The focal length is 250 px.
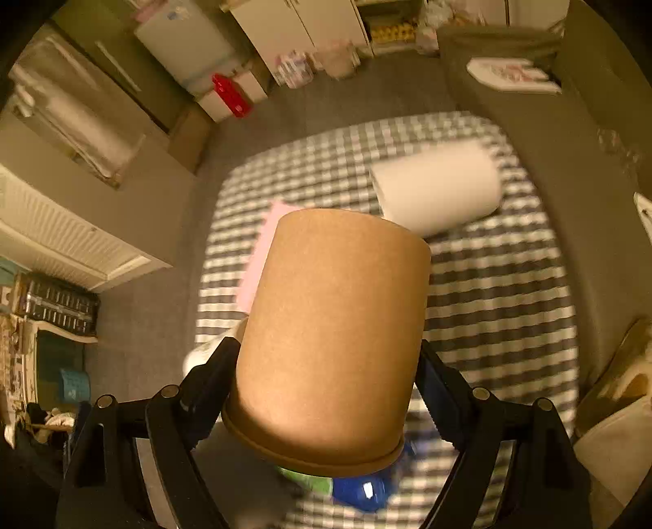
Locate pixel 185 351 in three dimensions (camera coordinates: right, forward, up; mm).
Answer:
(-594, 908, -331)

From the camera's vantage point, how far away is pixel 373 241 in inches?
3.05

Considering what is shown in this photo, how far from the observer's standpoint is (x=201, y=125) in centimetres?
142.4

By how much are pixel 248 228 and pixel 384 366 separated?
0.259 m

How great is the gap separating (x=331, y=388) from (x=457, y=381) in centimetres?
4.6

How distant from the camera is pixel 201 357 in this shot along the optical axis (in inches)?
7.35

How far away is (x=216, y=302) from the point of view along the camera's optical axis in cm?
27.0

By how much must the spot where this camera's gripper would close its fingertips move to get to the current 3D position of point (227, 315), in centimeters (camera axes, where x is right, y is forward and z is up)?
(-11.0, 13.0, -1.0)

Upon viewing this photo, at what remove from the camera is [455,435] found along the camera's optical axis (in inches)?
2.35

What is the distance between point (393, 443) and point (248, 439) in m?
0.052

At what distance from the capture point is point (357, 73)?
117.4cm

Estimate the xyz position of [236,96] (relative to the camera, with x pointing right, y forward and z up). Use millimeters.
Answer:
(-594, 1287, 1172)

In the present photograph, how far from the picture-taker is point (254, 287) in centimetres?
20.2

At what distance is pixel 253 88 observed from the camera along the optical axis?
1324mm

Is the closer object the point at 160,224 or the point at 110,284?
the point at 160,224

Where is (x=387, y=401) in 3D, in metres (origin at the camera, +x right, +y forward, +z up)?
(0.020, 0.074, -0.042)

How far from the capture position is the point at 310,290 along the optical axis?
0.076m

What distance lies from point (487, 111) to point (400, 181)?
0.641 meters

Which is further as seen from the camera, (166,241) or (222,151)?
(222,151)

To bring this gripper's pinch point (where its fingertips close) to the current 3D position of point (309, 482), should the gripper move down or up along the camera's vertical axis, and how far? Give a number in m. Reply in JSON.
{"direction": "down", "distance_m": 0.098}

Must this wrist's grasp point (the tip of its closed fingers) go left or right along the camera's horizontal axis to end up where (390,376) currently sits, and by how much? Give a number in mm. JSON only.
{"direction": "right", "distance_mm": 20}

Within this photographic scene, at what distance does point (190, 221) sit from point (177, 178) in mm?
301

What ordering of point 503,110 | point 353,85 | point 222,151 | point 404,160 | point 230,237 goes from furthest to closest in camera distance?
1. point 222,151
2. point 353,85
3. point 503,110
4. point 230,237
5. point 404,160

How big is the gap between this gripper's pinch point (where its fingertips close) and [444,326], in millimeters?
109

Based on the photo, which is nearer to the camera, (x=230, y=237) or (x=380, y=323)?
(x=380, y=323)

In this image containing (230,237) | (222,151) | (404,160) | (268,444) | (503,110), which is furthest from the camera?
(222,151)

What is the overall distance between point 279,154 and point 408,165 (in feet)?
0.721
